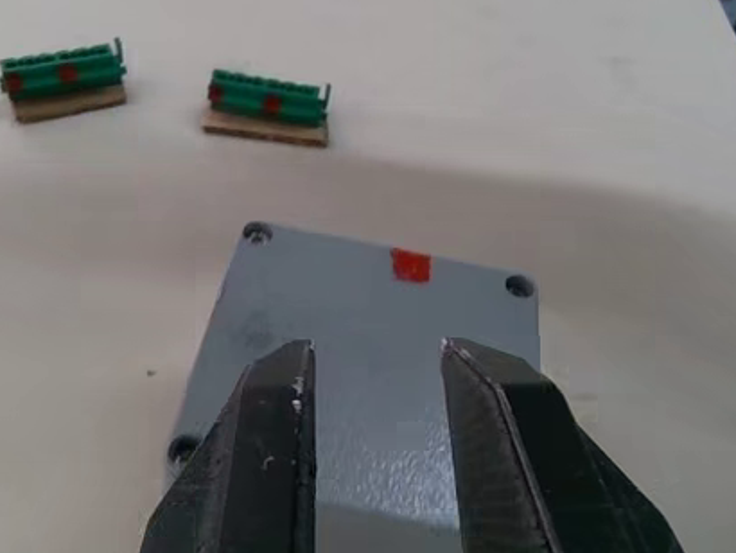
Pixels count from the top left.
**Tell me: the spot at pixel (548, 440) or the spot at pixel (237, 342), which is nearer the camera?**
the spot at pixel (548, 440)

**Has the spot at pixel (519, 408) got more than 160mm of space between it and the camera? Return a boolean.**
false

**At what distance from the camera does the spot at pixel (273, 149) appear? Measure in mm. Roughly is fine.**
276mm

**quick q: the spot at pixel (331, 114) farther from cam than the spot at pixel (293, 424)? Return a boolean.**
true

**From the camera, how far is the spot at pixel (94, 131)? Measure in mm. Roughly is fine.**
267mm

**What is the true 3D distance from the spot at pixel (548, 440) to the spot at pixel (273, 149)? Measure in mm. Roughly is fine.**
221mm

